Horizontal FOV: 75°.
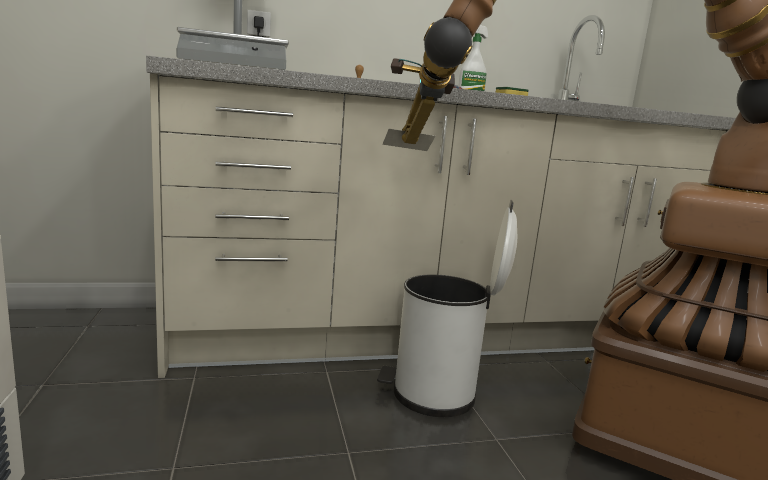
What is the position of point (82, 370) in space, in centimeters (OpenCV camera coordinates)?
(-90.6, 39.2, 149.3)

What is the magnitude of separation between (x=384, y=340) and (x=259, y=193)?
2.177 feet

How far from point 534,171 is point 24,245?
1.84 metres

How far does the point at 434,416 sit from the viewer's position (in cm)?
140.5

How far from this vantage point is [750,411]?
107.1 cm

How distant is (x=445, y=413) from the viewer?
140.4 cm

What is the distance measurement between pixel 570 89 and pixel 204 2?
154.1cm

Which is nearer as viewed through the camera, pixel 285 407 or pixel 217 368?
pixel 285 407

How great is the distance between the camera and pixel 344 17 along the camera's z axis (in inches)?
74.96

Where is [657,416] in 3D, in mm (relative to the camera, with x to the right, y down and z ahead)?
(643, 415, 1169)

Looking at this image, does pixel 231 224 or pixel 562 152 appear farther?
pixel 562 152

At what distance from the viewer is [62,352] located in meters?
1.58

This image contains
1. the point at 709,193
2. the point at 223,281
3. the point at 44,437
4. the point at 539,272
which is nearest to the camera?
the point at 709,193

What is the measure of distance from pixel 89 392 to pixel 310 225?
770 millimetres

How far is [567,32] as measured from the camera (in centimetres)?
213.5

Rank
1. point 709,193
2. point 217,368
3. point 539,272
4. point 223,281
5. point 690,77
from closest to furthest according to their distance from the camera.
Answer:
1. point 709,193
2. point 223,281
3. point 217,368
4. point 539,272
5. point 690,77

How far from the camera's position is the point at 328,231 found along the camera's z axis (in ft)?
4.92

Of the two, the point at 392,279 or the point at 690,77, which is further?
the point at 690,77

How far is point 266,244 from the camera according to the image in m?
1.46

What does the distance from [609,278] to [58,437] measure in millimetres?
1739

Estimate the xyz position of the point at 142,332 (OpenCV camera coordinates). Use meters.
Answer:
(-0.859, 0.329, 1.768)

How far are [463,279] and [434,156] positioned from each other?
39.0 cm

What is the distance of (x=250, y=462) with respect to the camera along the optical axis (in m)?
1.17
